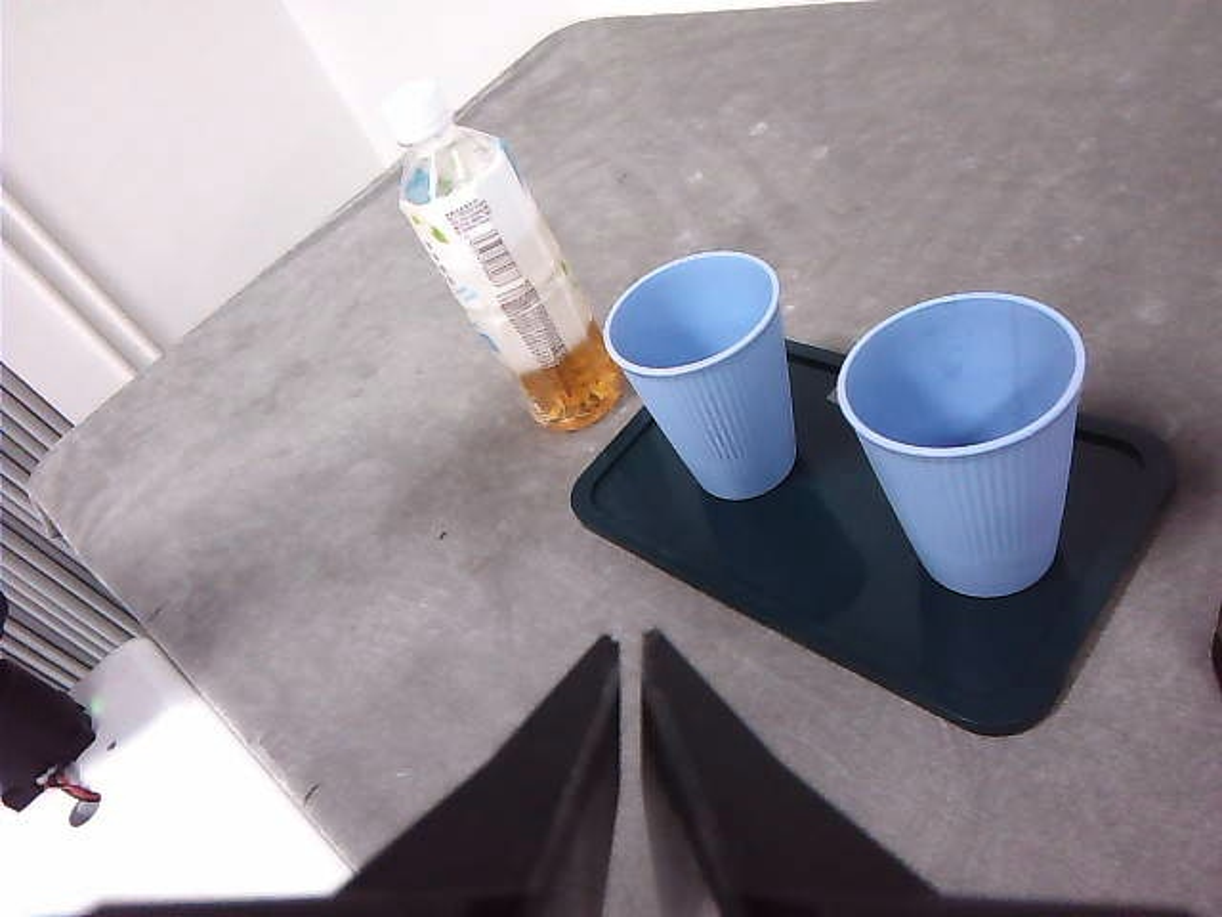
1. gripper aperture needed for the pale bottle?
Approx. 6.1 cm.
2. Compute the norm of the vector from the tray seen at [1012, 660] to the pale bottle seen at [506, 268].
Approx. 29.3 cm.
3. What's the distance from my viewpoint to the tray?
Approx. 34.0 cm.
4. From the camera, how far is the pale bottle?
Approx. 43.8 cm.
